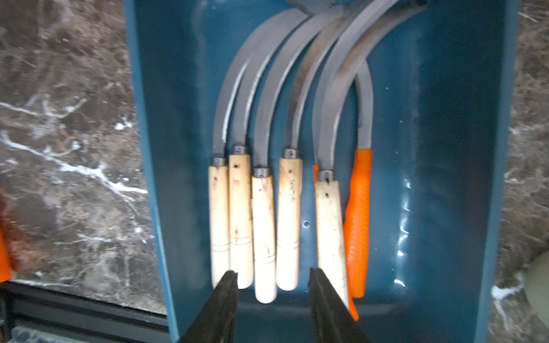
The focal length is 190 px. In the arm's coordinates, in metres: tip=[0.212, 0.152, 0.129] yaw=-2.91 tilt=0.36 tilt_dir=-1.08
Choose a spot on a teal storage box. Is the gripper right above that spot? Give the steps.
Teal storage box: at (445, 149)
Where the gripper would land: (284, 214)
Error right in the picture ≈ 0.134 m
Error up in the picture ≈ 0.060 m
Picture right, in the arm's axes = (cos(yaw), sin(yaw)) = (cos(-2.91), sin(-2.91)) = (-0.973, -0.230)
Picture up, in the arm's axes = (-sin(yaw), cos(yaw)) = (0.230, -0.973)
Move = error right · picture right + error up · picture up = 0.134 · (-0.973, -0.230) + 0.060 · (0.230, -0.973) = (-0.117, -0.089) m
Target = tip + move = (0.212, 0.152) + (-0.117, -0.089) = (0.095, 0.063) m
Length of the move = √((-0.117)² + (-0.089)²) = 0.147 m
Lined up (within 0.02 m)? 0.147 ≥ 0.02, so no
